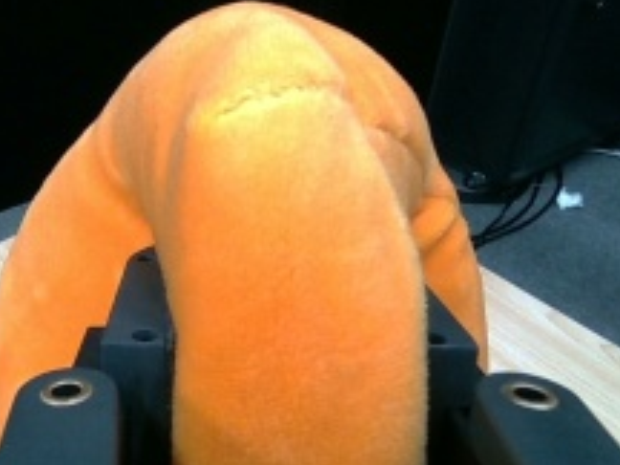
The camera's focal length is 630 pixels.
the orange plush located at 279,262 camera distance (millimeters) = 69
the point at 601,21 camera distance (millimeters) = 1522
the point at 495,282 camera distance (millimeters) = 577
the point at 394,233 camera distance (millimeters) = 73
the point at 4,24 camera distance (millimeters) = 1220
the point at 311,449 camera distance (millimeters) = 68
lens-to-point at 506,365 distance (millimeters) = 504
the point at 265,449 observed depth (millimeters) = 68
